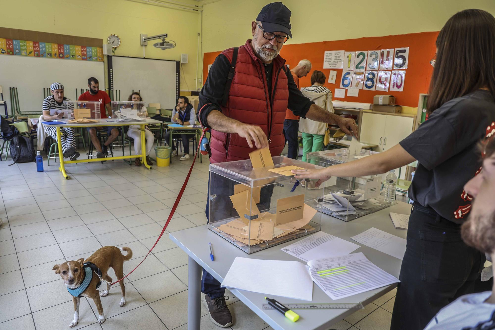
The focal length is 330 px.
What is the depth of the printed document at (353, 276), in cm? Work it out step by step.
Edges: (308, 262), (398, 281)
Physical size ≈ 31.5 cm
Size in the image = √((398 − 308)² + (281 − 262)²) = 92 px
Distance from the camera = focal length × physical size ÷ size in the image = 330 × 31.5 ÷ 92 = 113.0 cm
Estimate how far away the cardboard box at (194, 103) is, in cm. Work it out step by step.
Edges: (196, 95), (196, 112)
Physical size ≈ 38.2 cm
Size in the image = 112 − 95 = 17 px
Distance from the camera = focal length × physical size ÷ size in the image = 330 × 38.2 ÷ 17 = 741.5 cm
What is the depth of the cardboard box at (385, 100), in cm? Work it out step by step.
Edges: (373, 99), (395, 99)
Physical size ≈ 31.7 cm
Size in the image = 395 − 373 = 22 px
Distance from the camera = focal length × physical size ÷ size in the image = 330 × 31.7 ÷ 22 = 475.5 cm
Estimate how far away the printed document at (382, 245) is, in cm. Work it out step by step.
Edges: (351, 237), (403, 257)
Physical size ≈ 23.8 cm
Size in the image = √((403 − 351)² + (257 − 237)²) = 56 px
Distance from the camera = focal length × physical size ÷ size in the image = 330 × 23.8 ÷ 56 = 140.2 cm
